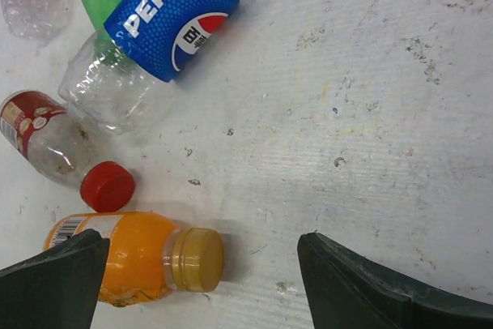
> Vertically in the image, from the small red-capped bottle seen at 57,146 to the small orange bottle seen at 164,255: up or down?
Down
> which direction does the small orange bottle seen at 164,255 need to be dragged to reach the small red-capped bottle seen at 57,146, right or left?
Left
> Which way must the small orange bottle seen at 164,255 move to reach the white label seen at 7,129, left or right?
Left
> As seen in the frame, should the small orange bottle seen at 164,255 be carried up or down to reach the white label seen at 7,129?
Up
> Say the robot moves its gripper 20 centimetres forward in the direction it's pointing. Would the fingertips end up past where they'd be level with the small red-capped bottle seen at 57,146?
Yes
